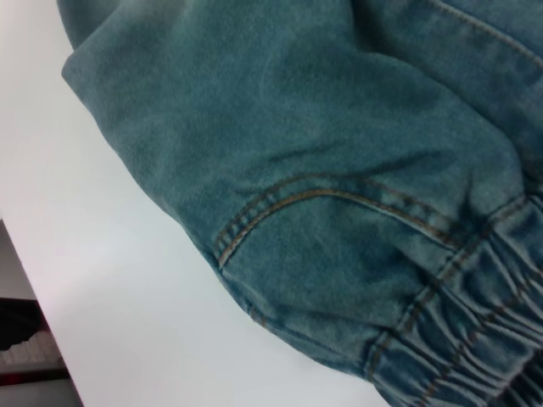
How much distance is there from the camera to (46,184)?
31.3 cm

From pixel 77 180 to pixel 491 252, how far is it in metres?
0.229

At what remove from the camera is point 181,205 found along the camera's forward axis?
0.735 feet

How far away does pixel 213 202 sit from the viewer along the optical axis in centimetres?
21.7

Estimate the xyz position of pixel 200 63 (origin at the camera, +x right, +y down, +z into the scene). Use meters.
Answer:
(-0.036, -0.067, 0.245)

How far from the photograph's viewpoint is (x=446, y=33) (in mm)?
215

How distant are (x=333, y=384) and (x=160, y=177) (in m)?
0.117

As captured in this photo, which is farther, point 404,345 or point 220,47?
point 220,47

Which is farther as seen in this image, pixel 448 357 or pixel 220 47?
pixel 220 47

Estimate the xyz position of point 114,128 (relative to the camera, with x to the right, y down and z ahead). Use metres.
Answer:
(-0.079, -0.037, 0.251)

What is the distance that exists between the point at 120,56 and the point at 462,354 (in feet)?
0.690

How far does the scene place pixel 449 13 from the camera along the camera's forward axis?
0.216m

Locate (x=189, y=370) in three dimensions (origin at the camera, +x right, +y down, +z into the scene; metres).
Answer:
(-0.042, 0.079, 0.247)

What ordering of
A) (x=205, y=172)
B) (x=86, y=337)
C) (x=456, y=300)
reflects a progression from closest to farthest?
(x=456, y=300), (x=205, y=172), (x=86, y=337)

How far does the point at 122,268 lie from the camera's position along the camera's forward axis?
276mm

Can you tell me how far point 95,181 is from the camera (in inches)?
11.71

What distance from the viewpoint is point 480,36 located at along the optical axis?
210 mm

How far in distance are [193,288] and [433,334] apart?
0.120 metres

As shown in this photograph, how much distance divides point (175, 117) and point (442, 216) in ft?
0.420

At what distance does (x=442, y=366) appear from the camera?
18.7cm

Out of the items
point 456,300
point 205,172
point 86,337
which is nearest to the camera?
point 456,300

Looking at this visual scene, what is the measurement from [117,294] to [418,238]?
165 millimetres

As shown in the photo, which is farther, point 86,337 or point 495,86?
point 86,337
